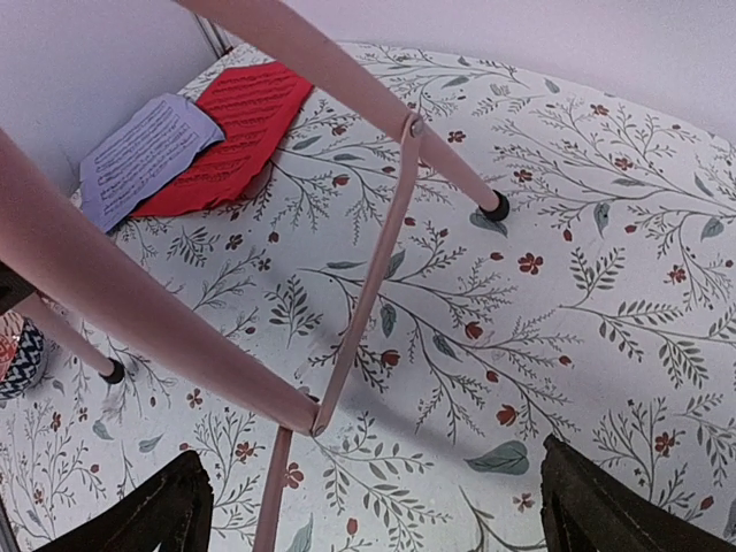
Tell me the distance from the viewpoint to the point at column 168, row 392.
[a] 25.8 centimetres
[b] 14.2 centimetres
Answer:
a
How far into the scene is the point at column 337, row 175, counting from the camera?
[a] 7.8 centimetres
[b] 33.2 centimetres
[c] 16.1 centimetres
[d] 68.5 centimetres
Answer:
b
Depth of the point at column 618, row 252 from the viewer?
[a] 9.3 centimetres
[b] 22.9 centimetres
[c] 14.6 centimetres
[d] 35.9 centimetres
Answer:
b
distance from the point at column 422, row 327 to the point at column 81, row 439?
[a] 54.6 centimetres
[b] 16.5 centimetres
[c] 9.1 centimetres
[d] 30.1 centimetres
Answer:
d
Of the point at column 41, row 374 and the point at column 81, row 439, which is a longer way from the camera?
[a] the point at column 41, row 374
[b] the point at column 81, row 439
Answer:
a
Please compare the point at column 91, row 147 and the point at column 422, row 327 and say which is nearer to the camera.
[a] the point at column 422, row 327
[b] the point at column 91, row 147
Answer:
a
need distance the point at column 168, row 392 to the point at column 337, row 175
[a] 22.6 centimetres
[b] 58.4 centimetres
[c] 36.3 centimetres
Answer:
a
